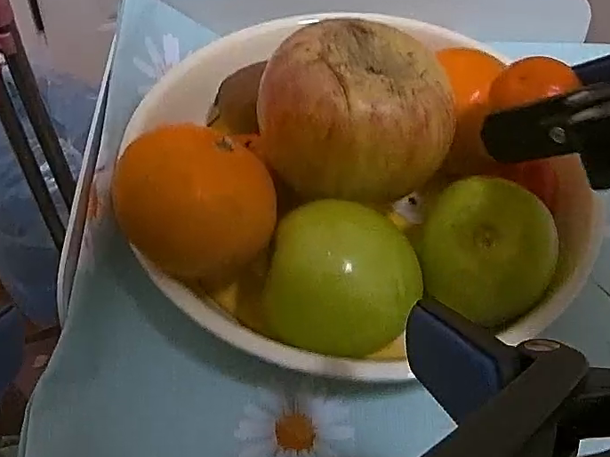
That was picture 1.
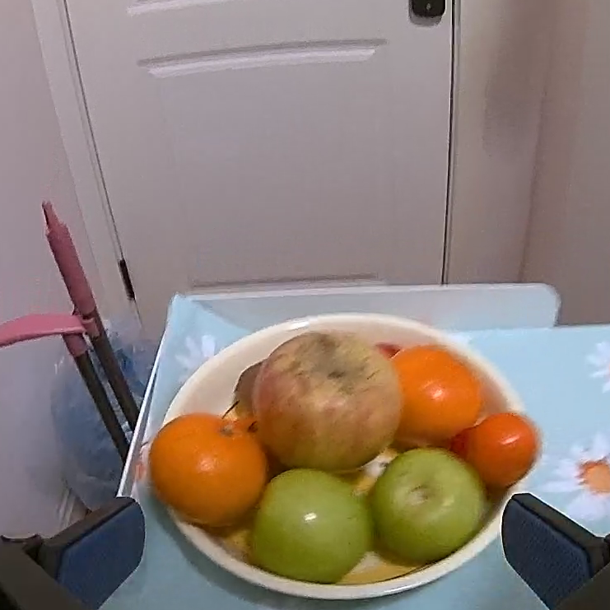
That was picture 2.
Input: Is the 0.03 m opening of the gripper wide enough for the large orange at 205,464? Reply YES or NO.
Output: NO.
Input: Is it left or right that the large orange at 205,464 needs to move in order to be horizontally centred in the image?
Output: right
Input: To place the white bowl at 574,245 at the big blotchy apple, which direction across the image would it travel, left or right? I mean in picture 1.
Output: left
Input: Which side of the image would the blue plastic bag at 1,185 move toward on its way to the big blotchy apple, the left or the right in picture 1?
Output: right
